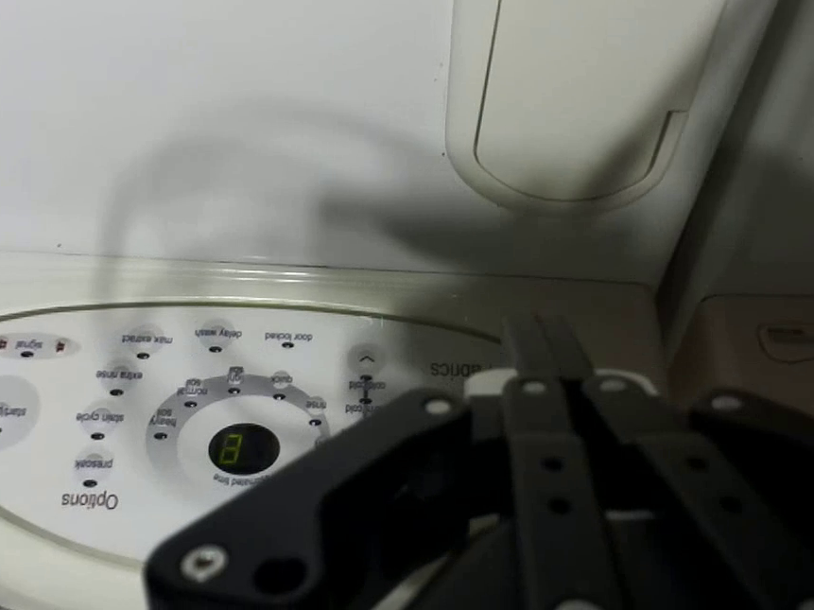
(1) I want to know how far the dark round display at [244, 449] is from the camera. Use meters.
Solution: roughly 0.346 meters
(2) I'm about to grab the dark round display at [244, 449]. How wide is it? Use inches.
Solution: roughly 1.4 inches
